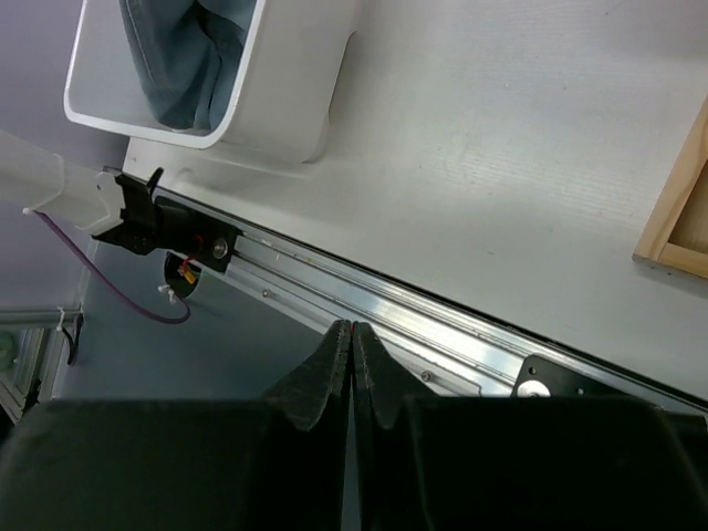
- Estimate the camera's range to the spot at <676, 83>. (in metres) No need to be exact.
= 0.35
- I need the depth offset of the spot at <419, 25> relative to the spot at <552, 27>, please. (in metres) No need to be exact.
= 0.08
- I want to know how far the spot at <419, 25> is from the spot at <162, 18>. (in metres) No need to be exact.
= 0.27
- Who's closer to the camera, the spot at <151, 355> or the spot at <415, 298>?
= spot at <415, 298>
- i need the depth for the spot at <257, 239>
(in metres) No need to be exact.
= 0.60
- What's the length of the vector from the spot at <552, 27> to the spot at <151, 355>, in metres? No need to be exact.
= 0.71
- Compute the depth of the spot at <162, 18> in camera coordinates. (in metres) No need to be exact.
= 0.44
